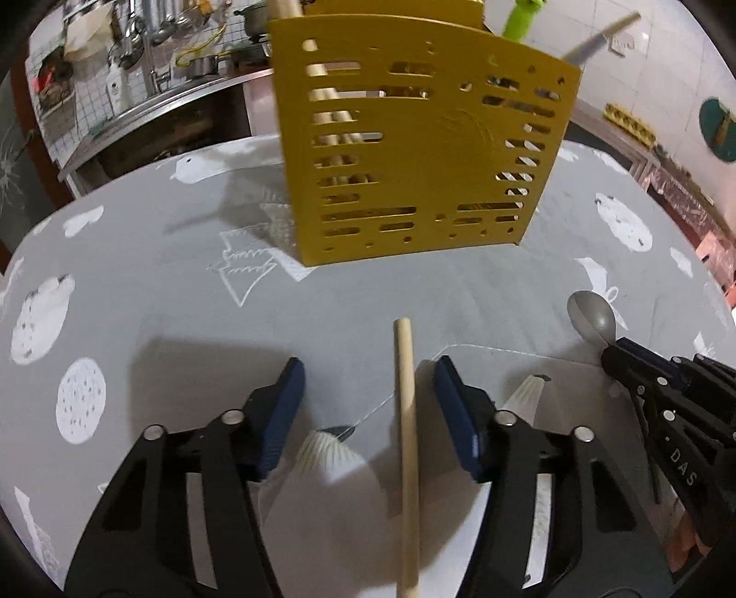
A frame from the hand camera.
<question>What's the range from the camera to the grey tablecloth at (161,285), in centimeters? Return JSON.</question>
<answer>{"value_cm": 14.4}</answer>
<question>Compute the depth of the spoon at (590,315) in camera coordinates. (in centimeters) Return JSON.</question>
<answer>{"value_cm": 14.2}</answer>
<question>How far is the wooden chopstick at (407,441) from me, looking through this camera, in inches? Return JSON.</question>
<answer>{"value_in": 4.1}</answer>
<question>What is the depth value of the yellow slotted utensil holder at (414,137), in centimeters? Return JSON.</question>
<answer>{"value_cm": 11.0}</answer>
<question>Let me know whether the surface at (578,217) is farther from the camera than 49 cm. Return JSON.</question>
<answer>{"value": false}</answer>
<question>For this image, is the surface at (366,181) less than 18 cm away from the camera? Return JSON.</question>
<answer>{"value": true}</answer>
